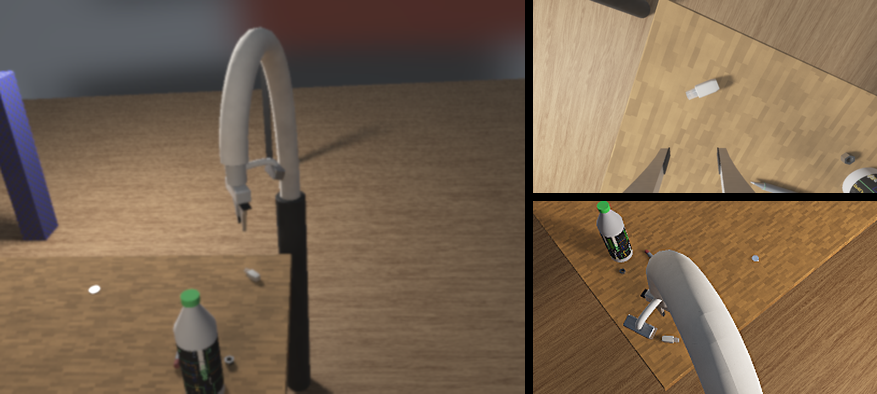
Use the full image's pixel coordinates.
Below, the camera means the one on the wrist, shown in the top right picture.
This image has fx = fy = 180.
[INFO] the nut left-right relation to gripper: right
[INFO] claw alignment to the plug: 7 mm right, then 12 mm up
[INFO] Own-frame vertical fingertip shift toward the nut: down
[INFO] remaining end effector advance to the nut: 127 mm
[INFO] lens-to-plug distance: 237 mm
